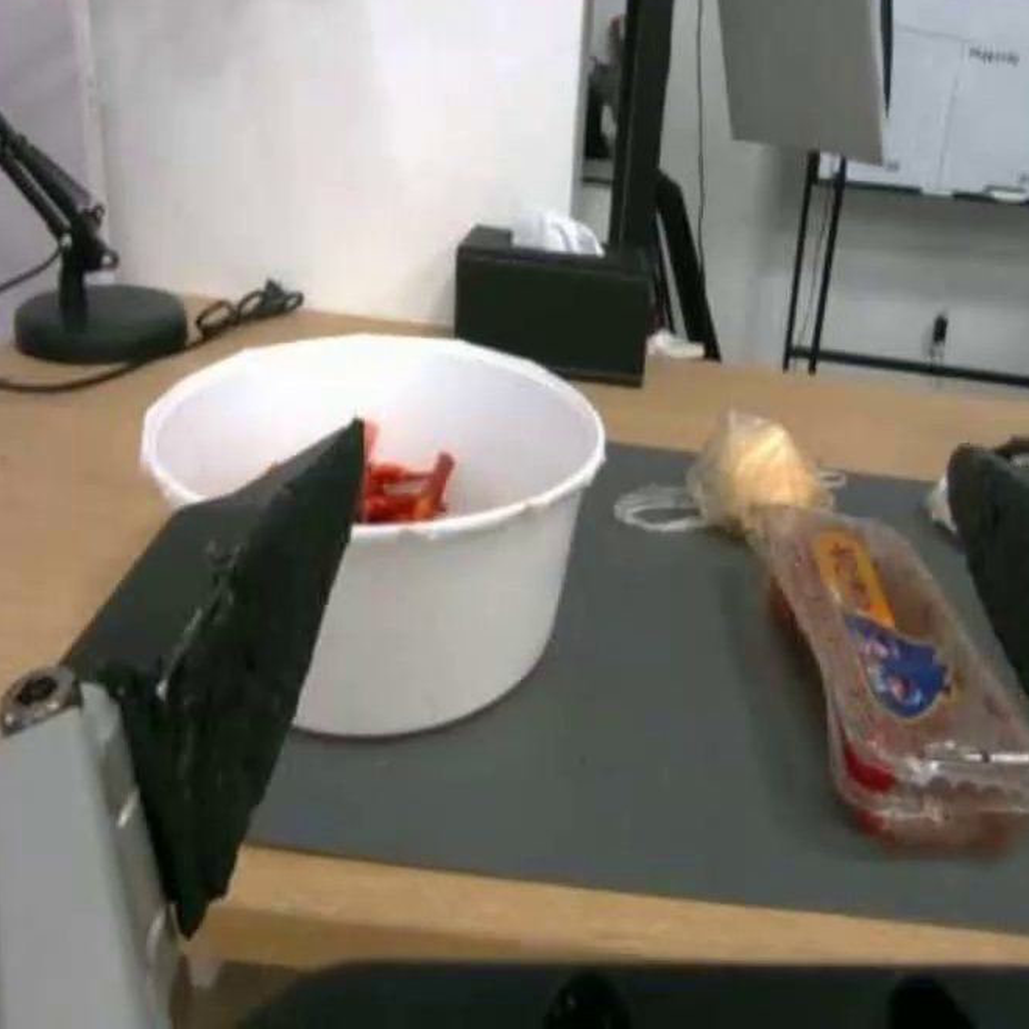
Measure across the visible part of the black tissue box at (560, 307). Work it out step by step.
Actual size: about 19.8 cm
Edge pixels: (455, 289), (652, 324)
Size in the image = sqrt((652 - 455)^2 + (324 - 289)^2) = 200 px
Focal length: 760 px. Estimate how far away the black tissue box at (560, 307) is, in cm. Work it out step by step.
Distance = focal length * actual size / size in the image = 760 * 19.8 / 200 = 75.2 cm
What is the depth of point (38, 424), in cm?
57.6
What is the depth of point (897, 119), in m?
2.804
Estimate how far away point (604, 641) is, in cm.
43.1
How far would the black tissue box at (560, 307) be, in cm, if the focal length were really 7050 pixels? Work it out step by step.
Distance = focal length * actual size / size in the image = 7050 * 19.8 / 200 = 698.0 cm
